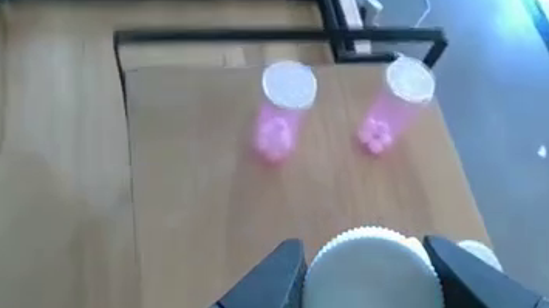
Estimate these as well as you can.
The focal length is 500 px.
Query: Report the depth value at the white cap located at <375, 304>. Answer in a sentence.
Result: In camera coordinates, the white cap located at <375, 304> has a depth of 0.089 meters.
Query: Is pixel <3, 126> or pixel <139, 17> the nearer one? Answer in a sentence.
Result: Comparing how far pixel <3, 126> and pixel <139, 17> are from the camera, the nearer is pixel <3, 126>.
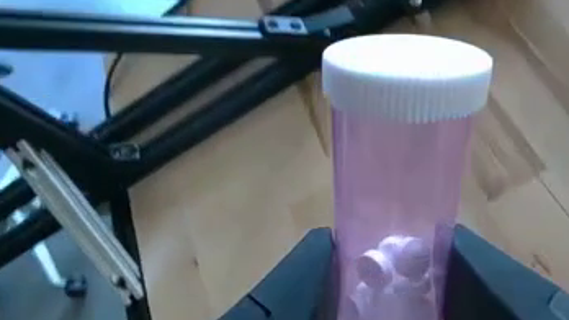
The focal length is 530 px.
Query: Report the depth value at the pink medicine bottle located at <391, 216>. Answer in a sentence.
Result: In camera coordinates, the pink medicine bottle located at <391, 216> has a depth of 0.090 meters.
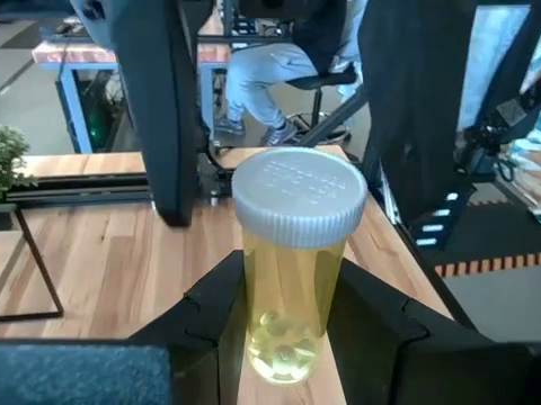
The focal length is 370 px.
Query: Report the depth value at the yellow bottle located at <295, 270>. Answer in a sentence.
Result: In camera coordinates, the yellow bottle located at <295, 270> has a depth of 0.077 meters.
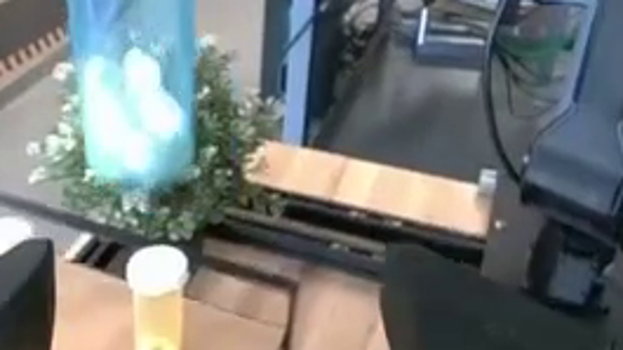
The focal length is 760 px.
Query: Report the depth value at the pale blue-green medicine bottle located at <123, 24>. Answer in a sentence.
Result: In camera coordinates, the pale blue-green medicine bottle located at <123, 24> has a depth of 0.116 meters.
